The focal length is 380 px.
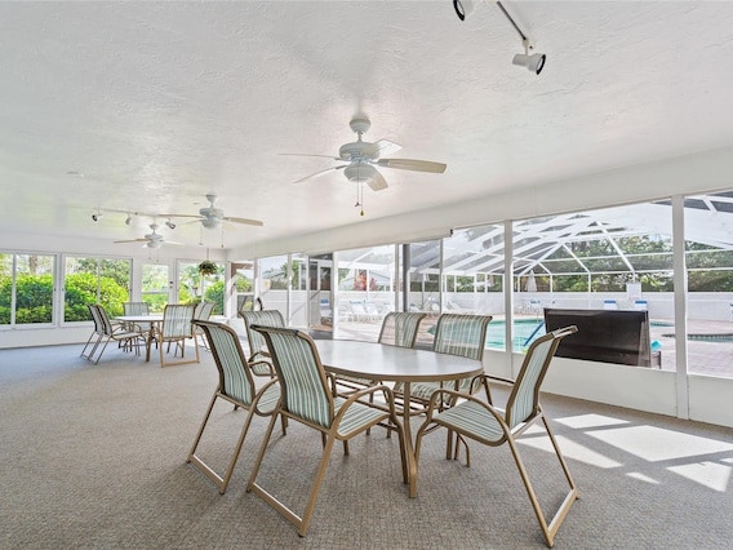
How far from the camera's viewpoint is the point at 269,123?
2.79 meters

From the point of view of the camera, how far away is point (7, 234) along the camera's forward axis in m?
7.48

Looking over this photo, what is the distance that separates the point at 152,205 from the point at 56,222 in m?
2.64

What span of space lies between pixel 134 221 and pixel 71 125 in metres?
3.86

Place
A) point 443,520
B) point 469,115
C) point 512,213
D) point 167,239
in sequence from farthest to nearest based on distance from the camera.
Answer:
point 167,239 > point 512,213 > point 469,115 > point 443,520

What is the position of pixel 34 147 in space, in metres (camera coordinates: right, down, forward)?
(-2.82, -1.08, 3.18)

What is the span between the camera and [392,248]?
6.33m

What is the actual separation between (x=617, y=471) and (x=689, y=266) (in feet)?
7.34

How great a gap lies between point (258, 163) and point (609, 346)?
4012mm

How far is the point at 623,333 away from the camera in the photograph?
12.9ft

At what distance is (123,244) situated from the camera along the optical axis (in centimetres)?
879

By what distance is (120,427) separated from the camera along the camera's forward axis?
124 inches

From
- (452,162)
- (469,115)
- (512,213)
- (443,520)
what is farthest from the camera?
(512,213)

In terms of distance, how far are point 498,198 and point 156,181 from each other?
4040 millimetres

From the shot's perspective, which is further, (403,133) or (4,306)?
(4,306)

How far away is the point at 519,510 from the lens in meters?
2.01

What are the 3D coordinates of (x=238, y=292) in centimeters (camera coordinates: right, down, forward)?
(-350, 47, 1030)

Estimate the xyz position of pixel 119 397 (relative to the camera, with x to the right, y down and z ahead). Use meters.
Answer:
(-2.70, 1.33, 4.11)

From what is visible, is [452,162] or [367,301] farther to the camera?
[367,301]

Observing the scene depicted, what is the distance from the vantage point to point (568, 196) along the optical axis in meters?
4.24

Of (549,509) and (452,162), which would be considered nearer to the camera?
(549,509)

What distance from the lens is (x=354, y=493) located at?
215cm

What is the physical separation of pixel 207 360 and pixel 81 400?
2354 mm
